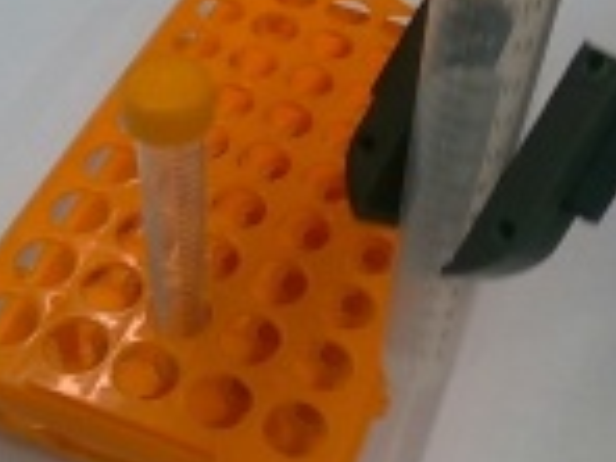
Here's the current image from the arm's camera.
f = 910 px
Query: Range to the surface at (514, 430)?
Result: 305 millimetres
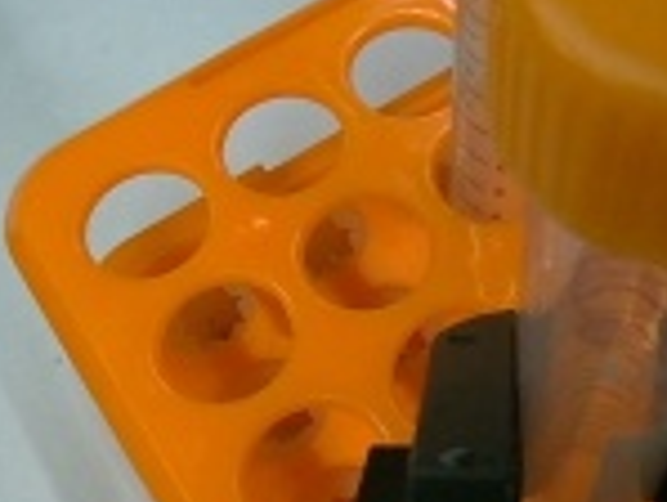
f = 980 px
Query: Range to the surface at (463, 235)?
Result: 134 millimetres
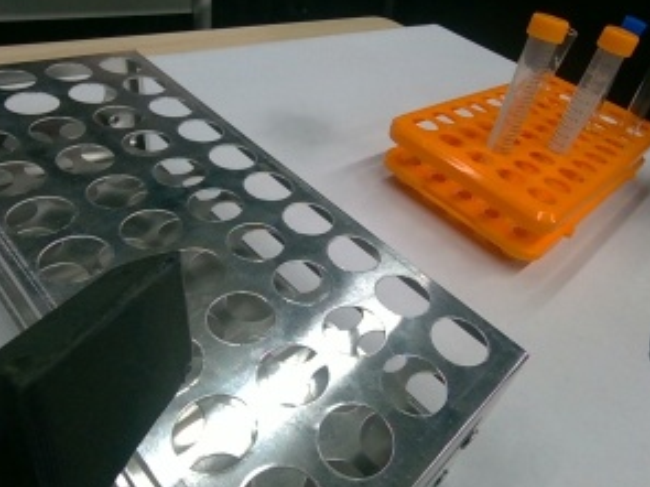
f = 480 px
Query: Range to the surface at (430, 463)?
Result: 114 millimetres
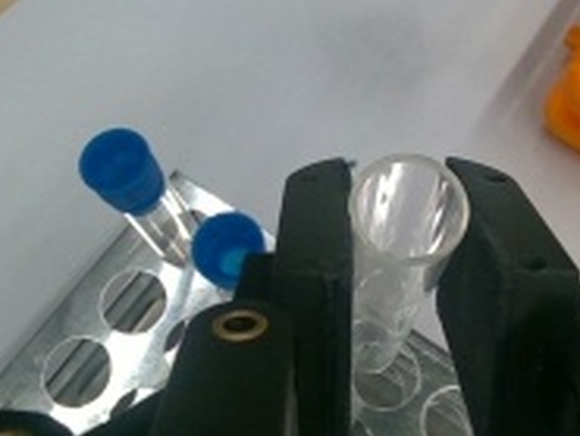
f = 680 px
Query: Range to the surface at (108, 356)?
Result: 194 millimetres
